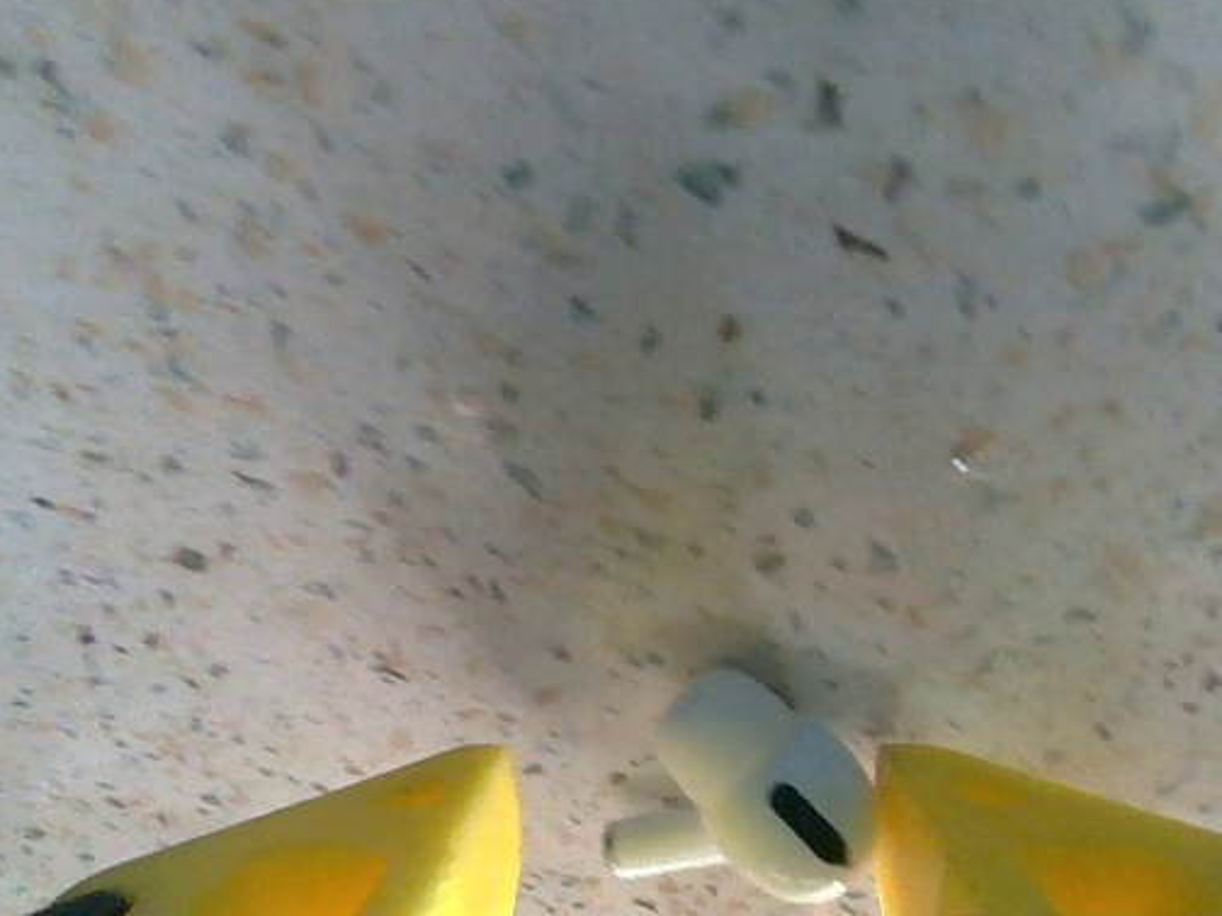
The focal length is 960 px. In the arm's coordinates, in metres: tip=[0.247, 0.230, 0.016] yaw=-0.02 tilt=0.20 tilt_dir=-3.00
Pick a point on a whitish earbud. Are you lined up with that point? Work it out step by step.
Whitish earbud: pixel (766, 783)
Spot straight below the gripper: (695, 793)
Offset right in the image ≈ 0.008 m
Offset up in the image ≈ 0.006 m
Image right, in the arm's axes = (cos(yaw), sin(yaw)) = (cos(-0.02), sin(-0.02)) = (1.000, -0.020)
Image up, in the arm's axes = (-sin(yaw), cos(yaw)) = (0.020, 1.000)
Move = offset right × image right + offset up × image up = 0.008 × (1.000, -0.020) + 0.006 × (0.020, 1.000) = (0.008, 0.006) m
Goal = tip + move = (0.247, 0.230) + (0.008, 0.006) = (0.255, 0.236) m
Distance to move = √(0.008² + 0.006²) = 0.010 m
Lined up (within 0.02 m)? 0.010 < 0.02, so yes
